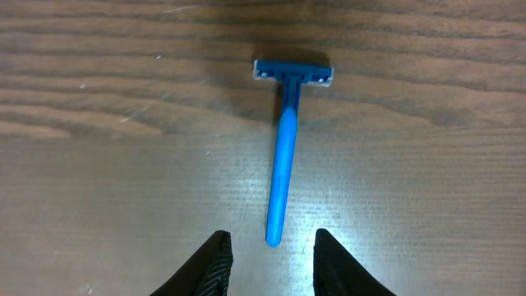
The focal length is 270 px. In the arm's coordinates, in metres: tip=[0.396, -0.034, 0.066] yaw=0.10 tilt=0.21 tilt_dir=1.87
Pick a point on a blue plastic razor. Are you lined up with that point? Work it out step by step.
Blue plastic razor: pixel (294, 74)
Spot straight below the gripper: (268, 179)
Error right in the picture ~ 0.013 m
Error up in the picture ~ 0.059 m
Picture right, in the arm's axes = (cos(yaw), sin(yaw)) = (cos(0.10), sin(0.10)) = (0.995, 0.100)
Picture up, in the arm's axes = (-sin(yaw), cos(yaw)) = (-0.100, 0.995)
Move = error right * picture right + error up * picture up = 0.013 * (0.995, 0.100) + 0.059 * (-0.100, 0.995) = (0.007, 0.060) m
Target = tip + move = (0.396, -0.034) + (0.007, 0.060) = (0.403, 0.026) m
Distance to move = sqrt(0.007**2 + 0.060**2) = 0.060 m
Lined up (within 0.02 m)? 0.060 >= 0.02, so no
